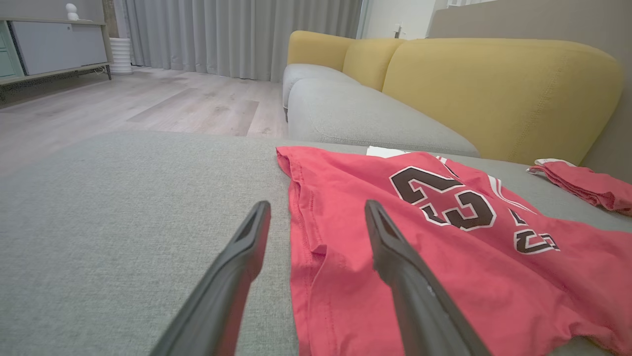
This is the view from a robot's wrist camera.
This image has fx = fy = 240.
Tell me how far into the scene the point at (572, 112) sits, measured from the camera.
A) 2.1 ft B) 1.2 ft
A

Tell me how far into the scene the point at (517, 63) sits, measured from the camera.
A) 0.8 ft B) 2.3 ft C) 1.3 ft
B

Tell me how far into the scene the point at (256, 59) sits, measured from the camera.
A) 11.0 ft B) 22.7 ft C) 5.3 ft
A

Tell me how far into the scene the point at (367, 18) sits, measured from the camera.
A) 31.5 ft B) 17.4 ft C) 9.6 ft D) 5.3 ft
C

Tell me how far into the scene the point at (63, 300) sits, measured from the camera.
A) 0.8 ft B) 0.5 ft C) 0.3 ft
B

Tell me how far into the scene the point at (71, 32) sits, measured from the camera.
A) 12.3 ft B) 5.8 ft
B

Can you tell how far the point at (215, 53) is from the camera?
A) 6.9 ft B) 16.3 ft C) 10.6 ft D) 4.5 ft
C

